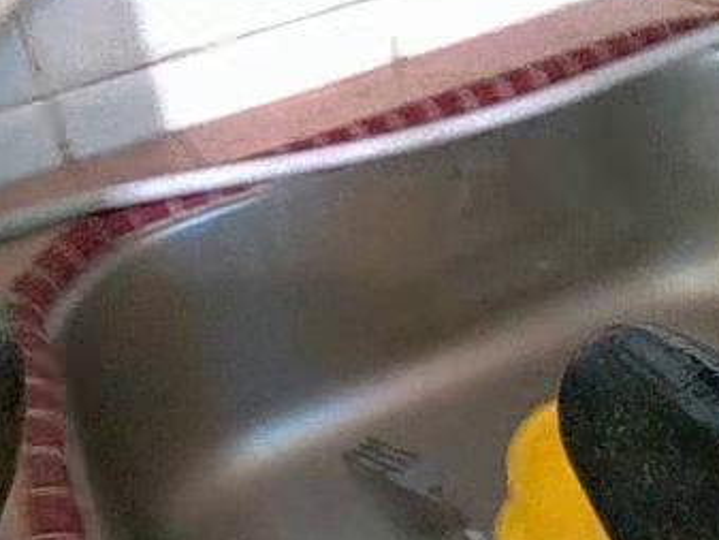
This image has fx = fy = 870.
whats closer to the camera the point at (391, 28) or the point at (306, 180)

The point at (306, 180).

Could you check if the point at (673, 274) is closer to the camera than 70 centimetres? Answer yes or no.

Yes.

Report the depth value at the point at (254, 348). I need it in centimeters.

41.5 centimetres.

Camera distance of the point at (553, 105)? I need it in centimeters.

42.8 centimetres.

Which is the closer of the two, the point at (587, 212) or the point at (109, 270)?

The point at (109, 270).

Let me check the distance from the point at (109, 270) to the point at (587, 212). I need it in centimeters.

25.3 centimetres.

What distance is there between the point at (254, 348) and the point at (673, 274)? I need it in centimeters.

24.0 centimetres.

